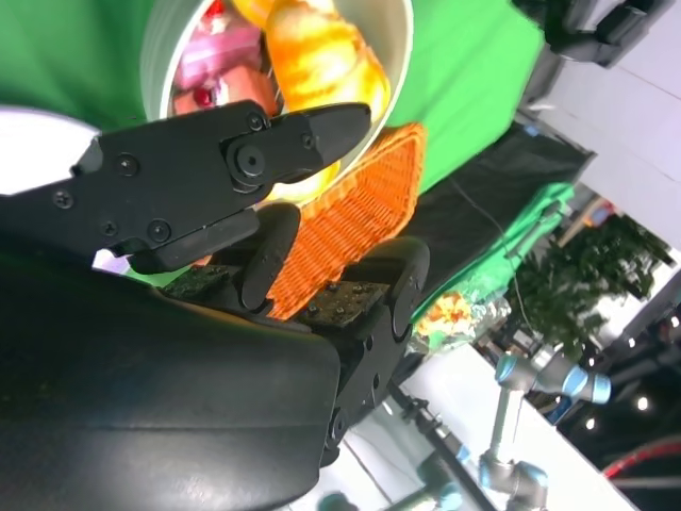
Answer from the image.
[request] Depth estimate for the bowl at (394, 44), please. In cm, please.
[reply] 31.2
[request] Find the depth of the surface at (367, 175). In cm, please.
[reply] 54.9
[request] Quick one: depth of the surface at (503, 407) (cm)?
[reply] 153.3
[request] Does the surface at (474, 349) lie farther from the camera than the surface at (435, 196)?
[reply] yes
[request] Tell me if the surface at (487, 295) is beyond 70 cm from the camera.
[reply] yes
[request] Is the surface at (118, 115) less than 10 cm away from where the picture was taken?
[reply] no
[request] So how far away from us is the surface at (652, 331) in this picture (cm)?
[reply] 432.0
